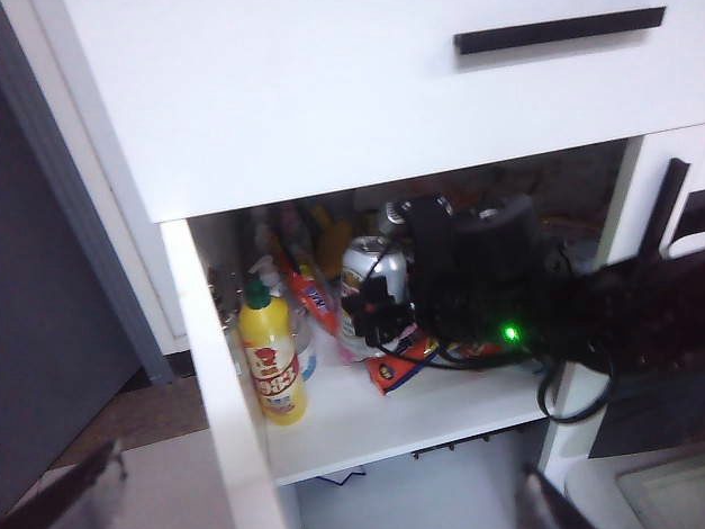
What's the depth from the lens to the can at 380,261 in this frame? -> 0.453 m
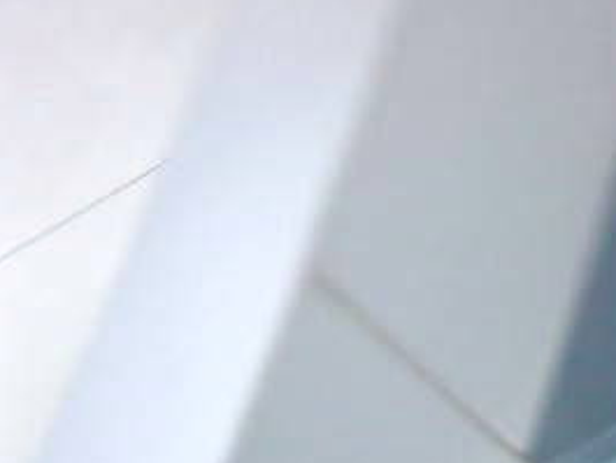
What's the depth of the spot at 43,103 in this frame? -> 1.301 m
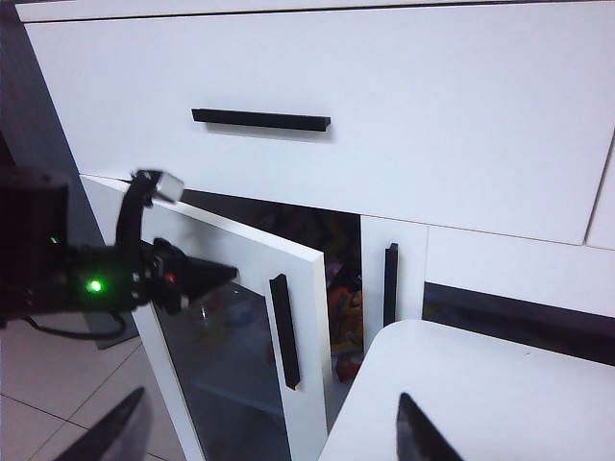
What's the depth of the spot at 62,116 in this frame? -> 0.548 m
